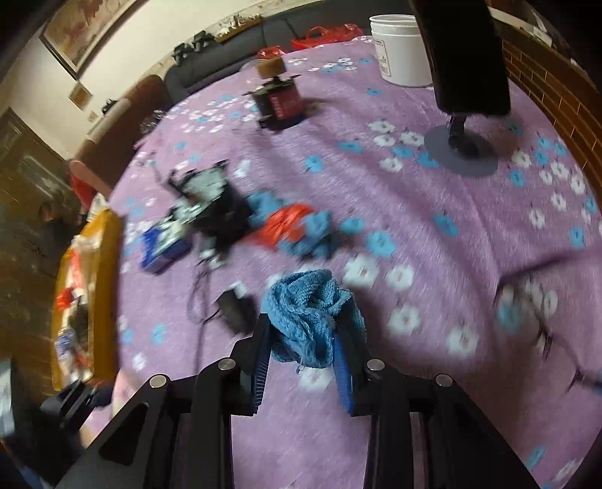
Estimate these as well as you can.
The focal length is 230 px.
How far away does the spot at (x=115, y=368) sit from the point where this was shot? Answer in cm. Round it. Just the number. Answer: 21
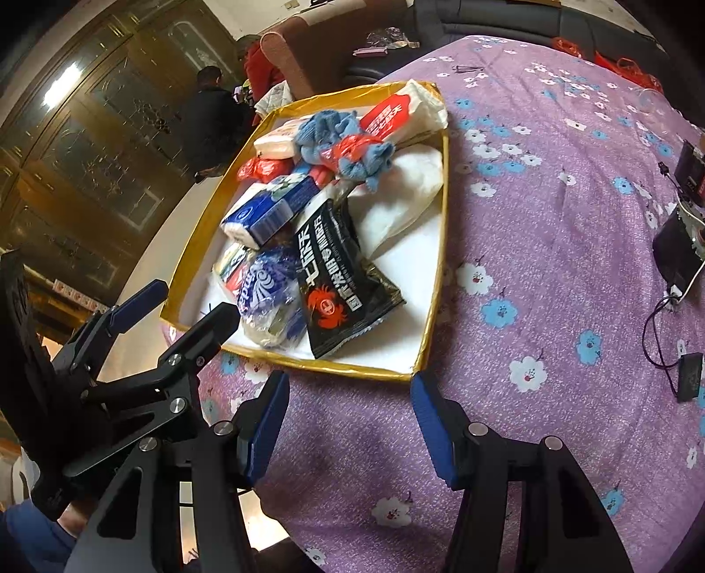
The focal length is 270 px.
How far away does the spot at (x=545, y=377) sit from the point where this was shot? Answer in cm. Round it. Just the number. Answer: 13
